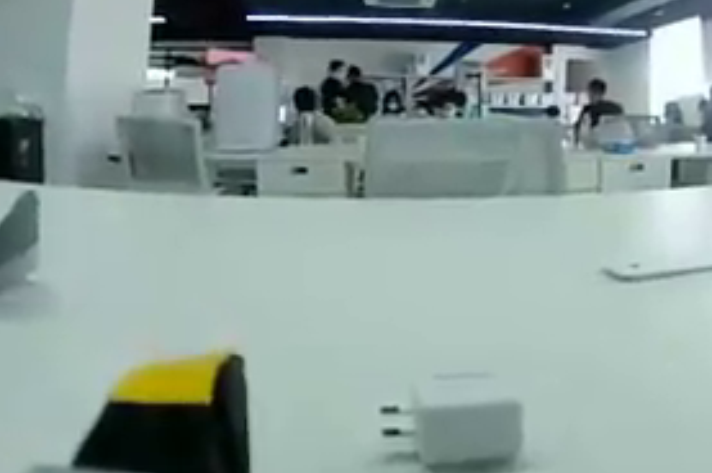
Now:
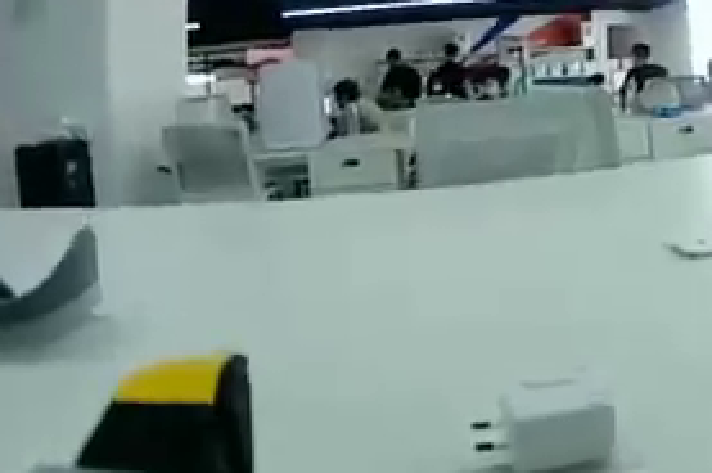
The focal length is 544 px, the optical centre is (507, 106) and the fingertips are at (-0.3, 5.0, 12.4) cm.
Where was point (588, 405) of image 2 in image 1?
[497, 400]
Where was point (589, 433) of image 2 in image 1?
[497, 427]
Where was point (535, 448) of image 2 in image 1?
[442, 438]
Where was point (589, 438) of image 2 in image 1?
[497, 433]
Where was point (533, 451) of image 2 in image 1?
[439, 440]
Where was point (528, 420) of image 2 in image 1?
[436, 409]
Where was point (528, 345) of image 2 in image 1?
[449, 347]
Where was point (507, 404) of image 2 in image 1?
[417, 393]
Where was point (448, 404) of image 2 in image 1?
[361, 392]
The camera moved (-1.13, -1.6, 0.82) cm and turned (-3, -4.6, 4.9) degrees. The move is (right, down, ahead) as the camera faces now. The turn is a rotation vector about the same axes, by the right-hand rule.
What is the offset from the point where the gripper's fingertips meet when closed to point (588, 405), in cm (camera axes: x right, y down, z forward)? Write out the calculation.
Same point in image 1: (497, 400)
Lens distortion: too large to triangulate
Depth by eye: about 21.0 cm
Right of the camera: about 3.6 cm
Down from the camera: about 13.1 cm
Offset = (right, down, depth) - fingertips = (3.6, 13.1, 21.0) - (-0.3, 5.0, 12.4) = (3.9, 8.1, 8.6) cm
Would closing now pinch that exact spot? no
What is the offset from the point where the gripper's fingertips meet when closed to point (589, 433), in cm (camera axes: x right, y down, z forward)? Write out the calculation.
Same point in image 1: (497, 427)
Lens distortion: too large to triangulate
Depth by eye: about 20.8 cm
Right of the camera: about 3.7 cm
Down from the camera: about 14.5 cm
Offset = (right, down, depth) - fingertips = (3.7, 14.5, 20.8) - (-0.3, 5.0, 12.4) = (4.0, 9.5, 8.4) cm
Would closing now pinch that exact spot? no
